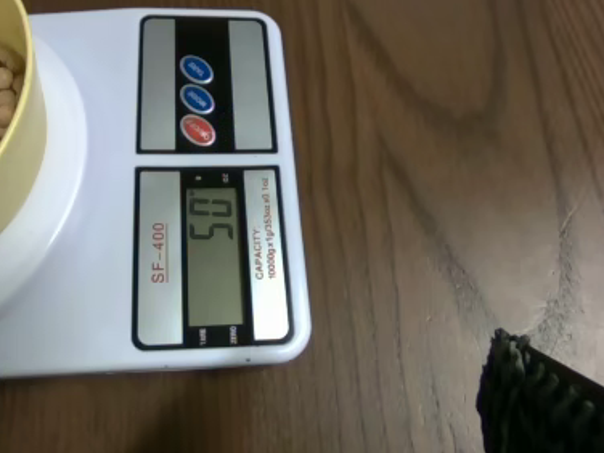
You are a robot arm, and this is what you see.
the display near (209, 225) side-to-side offset	left: 11 millimeters
distance from camera to the display near (209, 225)	196 millimeters
